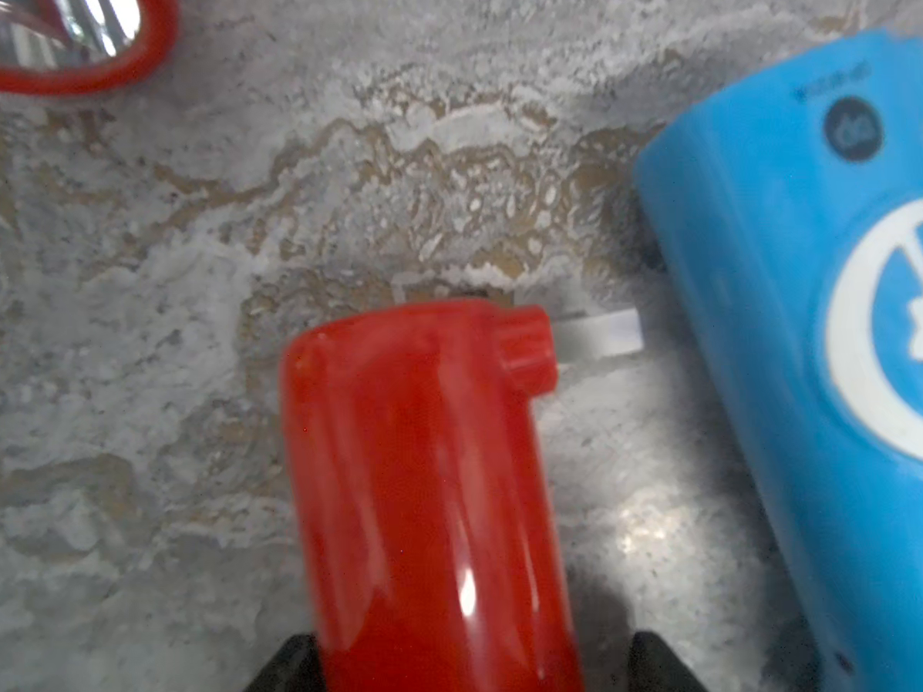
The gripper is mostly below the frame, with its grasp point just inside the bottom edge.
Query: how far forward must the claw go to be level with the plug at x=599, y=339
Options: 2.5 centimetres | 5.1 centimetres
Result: 2.5 centimetres
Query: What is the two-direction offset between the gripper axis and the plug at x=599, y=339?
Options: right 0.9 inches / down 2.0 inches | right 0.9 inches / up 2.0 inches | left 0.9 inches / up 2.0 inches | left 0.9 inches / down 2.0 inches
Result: right 0.9 inches / up 2.0 inches
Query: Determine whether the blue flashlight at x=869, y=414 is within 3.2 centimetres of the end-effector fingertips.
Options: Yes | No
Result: No
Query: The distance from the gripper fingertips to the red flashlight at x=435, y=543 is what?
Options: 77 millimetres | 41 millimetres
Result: 41 millimetres
